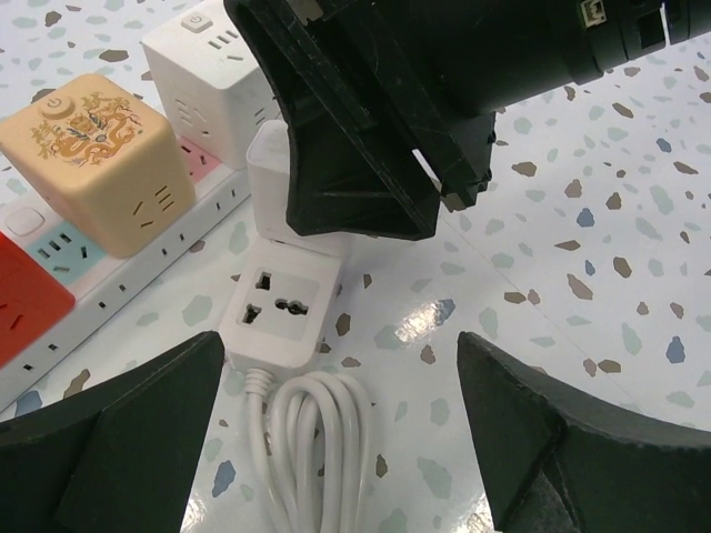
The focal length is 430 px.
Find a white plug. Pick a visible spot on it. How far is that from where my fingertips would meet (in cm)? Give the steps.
Where the fingertips would meet: at (338, 341), depth ≈ 14.8 cm
White plug: at (278, 310), depth ≈ 21.7 cm
Ahead = object depth − fingertip depth = 21.7 − 14.8 = 6.9 cm
Right of the fingertips ≈ -3.4 cm
Down from the fingertips ≈ -0.4 cm
Straight-line distance = √(ahead² + right² + down²) = √(6.9² + (-3.4)² + (-0.4)²) = 7.7 cm
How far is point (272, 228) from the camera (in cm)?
22.2
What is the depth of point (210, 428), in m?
0.22
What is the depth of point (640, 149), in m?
0.35
